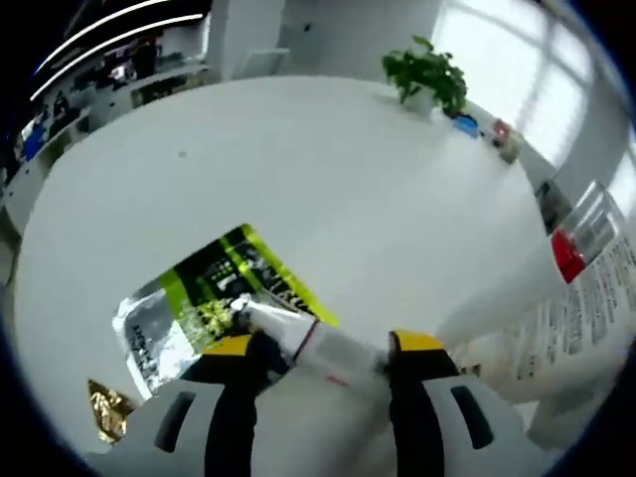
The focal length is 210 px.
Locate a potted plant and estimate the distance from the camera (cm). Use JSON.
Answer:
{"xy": [428, 72], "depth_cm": 50.1}

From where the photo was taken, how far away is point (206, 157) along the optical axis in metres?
0.248

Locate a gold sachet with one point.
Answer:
(106, 412)

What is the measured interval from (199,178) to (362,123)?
0.365 meters

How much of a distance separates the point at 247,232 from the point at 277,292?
6.3 centimetres

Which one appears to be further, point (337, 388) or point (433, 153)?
point (433, 153)

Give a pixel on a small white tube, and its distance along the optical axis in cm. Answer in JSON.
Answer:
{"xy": [298, 333], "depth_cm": 10.8}

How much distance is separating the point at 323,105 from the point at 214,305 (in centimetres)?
52.3

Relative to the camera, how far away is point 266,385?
10.8 centimetres

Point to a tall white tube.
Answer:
[586,304]

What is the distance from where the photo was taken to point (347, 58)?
191.3 cm

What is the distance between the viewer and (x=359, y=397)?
0.112 meters

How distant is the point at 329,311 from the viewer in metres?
0.150

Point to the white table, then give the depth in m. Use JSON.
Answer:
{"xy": [327, 179], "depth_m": 0.252}

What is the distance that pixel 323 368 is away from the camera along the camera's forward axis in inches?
3.94

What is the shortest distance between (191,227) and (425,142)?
0.517m

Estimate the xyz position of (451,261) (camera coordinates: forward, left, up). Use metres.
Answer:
(0.203, -0.143, -0.026)

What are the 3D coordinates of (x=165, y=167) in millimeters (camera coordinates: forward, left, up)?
(224, 222, 99)

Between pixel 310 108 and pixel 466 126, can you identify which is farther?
pixel 466 126

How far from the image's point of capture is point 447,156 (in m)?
0.421

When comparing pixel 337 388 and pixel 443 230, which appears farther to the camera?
pixel 443 230

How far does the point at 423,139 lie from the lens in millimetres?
458

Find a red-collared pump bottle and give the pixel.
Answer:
(572, 241)
